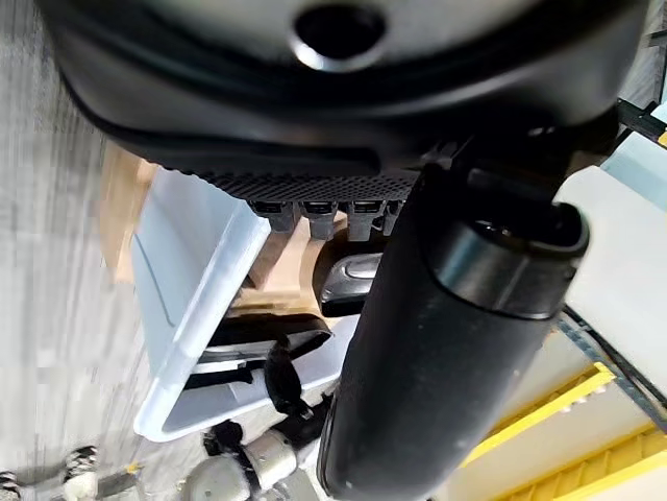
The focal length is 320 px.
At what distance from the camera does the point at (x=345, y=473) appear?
I'd say 88 millimetres.
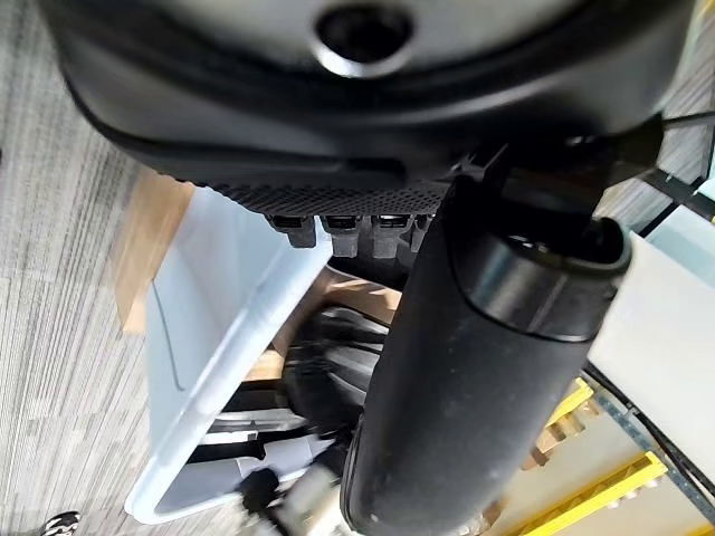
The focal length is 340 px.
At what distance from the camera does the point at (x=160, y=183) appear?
I'd say 524 millimetres.
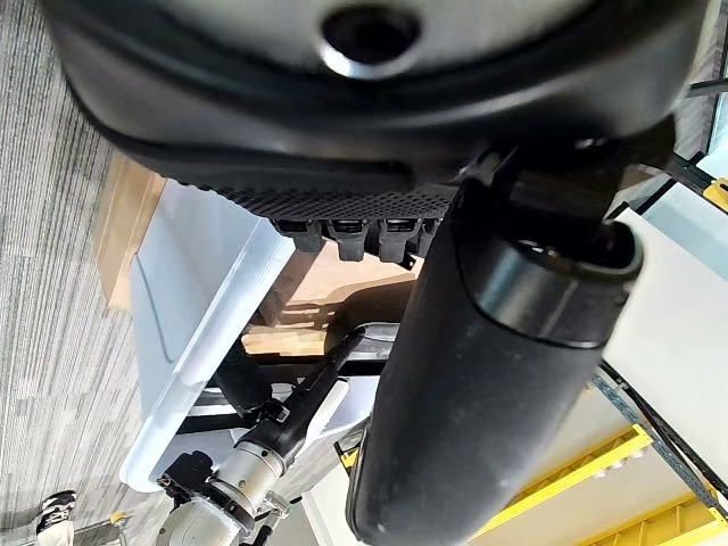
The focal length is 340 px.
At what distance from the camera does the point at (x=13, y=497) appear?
I'd say 969 millimetres.
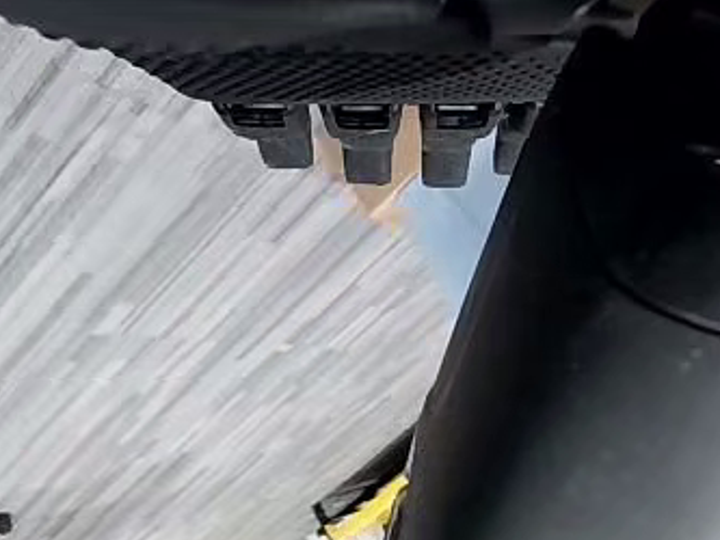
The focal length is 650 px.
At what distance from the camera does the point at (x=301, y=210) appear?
I'd say 1186 millimetres.
